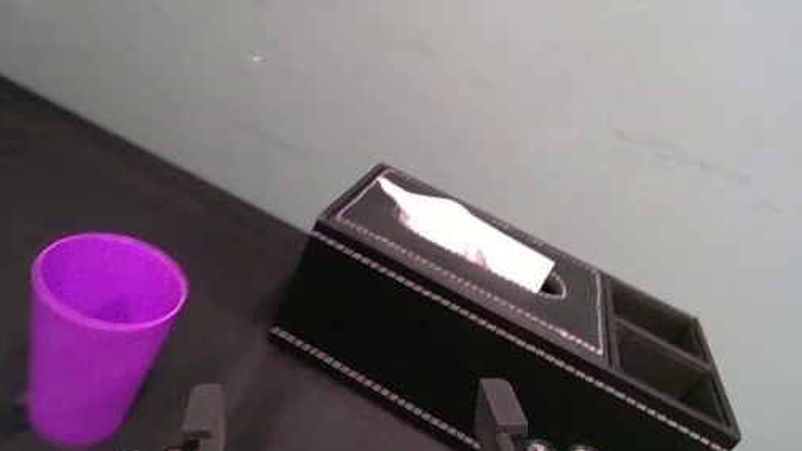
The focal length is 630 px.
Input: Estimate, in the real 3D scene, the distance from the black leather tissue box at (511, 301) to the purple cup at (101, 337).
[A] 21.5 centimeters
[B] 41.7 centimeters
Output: [A]
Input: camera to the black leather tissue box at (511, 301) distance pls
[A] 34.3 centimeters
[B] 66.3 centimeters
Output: [A]
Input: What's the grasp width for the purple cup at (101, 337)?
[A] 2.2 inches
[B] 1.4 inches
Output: [A]
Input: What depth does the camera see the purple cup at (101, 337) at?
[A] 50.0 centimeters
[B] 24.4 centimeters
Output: [B]
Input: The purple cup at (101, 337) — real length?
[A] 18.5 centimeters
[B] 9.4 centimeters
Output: [B]
